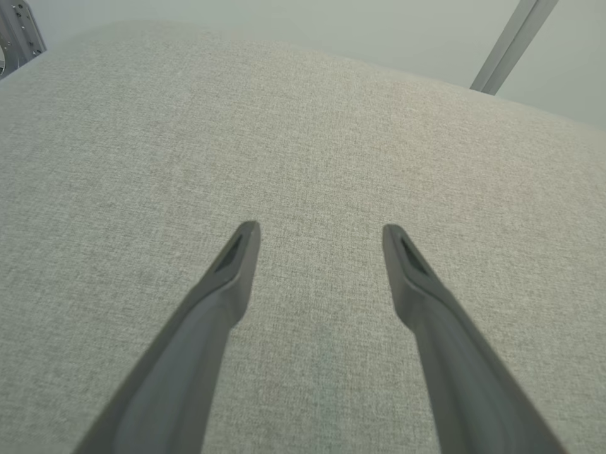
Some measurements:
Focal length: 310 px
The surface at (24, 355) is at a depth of 126mm.
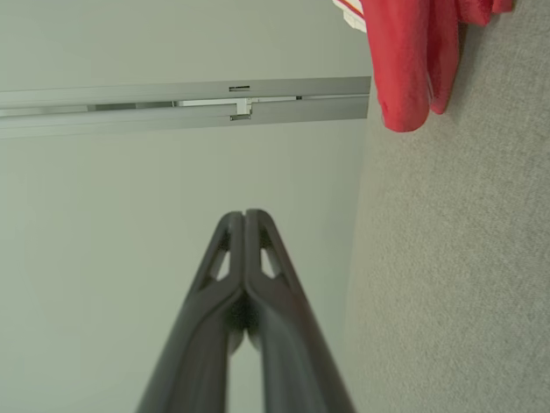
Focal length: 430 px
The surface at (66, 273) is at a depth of 785mm.
